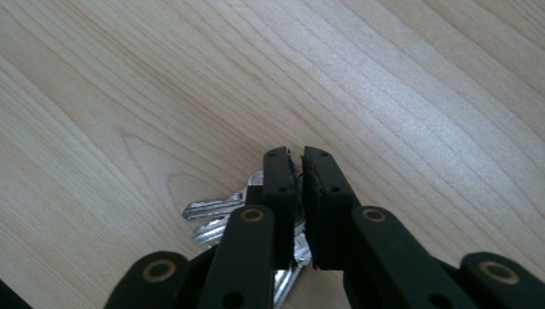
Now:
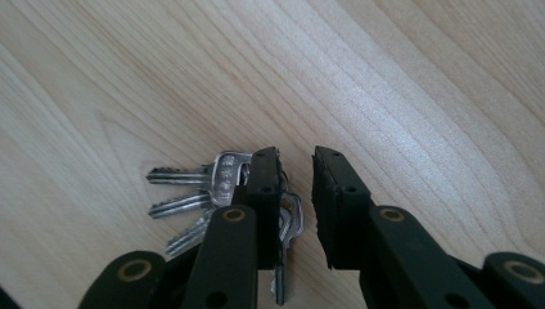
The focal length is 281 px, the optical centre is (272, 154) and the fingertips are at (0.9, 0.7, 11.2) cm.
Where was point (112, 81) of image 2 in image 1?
[129, 94]
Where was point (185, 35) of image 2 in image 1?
[200, 38]
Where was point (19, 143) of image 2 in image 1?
[43, 167]
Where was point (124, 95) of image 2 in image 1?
[142, 108]
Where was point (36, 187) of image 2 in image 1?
[63, 210]
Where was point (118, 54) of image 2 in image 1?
[133, 66]
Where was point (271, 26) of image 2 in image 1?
[290, 19]
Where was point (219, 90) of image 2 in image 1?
[241, 93]
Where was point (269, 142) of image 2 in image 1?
[298, 142]
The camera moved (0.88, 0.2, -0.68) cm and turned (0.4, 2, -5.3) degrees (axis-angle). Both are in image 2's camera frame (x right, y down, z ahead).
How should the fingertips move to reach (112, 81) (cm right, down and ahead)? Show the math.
Same point in image 1: (129, 94)
Lens distortion: small
Without the rotation = (129, 94) rotated by (-0.4, -2, 5.3) degrees = (123, 81)
Disparity in x = 123 - 112 = 11 px
Pixels from centre = 123 - 272 = -149 px
Depth = (focal length * move right - pixels from centre * move ahead) / disparity = (281 * 0.88 - (-149) * (-0.68)) / 11 = (247.28 - 101.32) / 11 = 145.96 / 11 = 13.3 cm
Right of the camera = (x - centre x) * depth / focal length = (112 - 272) * 13.3 / 281 = -7.6 cm
Down from the camera = (y - centre y) * depth / focal length = (81 - 154) * 13.3 / 281 = -3.5 cm
Offset = (right, down, depth) - fingertips = (-7.6, -3.5, 13.3) - (0.9, 0.7, 11.2) = (-8.5, -4.2, 2.1) cm
Between the fingers? no
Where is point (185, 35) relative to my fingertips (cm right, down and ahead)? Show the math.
Same point in image 1: (200, 38)
Lens distortion: small
Without the rotation = (200, 38) rotated by (-0.4, -2, 5.3) degrees = (201, 33)
Disparity in x = 201 - 185 = 16 px
Pixels from centre = 201 - 272 = -71 px
Depth = (focal length * move right - pixels from centre * move ahead) / disparity = (281 * 0.88 - (-71) * (-0.68)) / 16 = (247.28 - 48.28) / 16 = 199 / 16 = 12.4 cm
Right of the camera = (x - centre x) * depth / focal length = (185 - 272) * 12.4 / 281 = -3.8 cm
Down from the camera = (y - centre y) * depth / focal length = (35 - 154) * 12.4 / 281 = -5.3 cm
Offset = (right, down, depth) - fingertips = (-3.8, -5.3, 12.4) - (0.9, 0.7, 11.2) = (-4.7, -6.0, 1.2) cm
Between the fingers? no
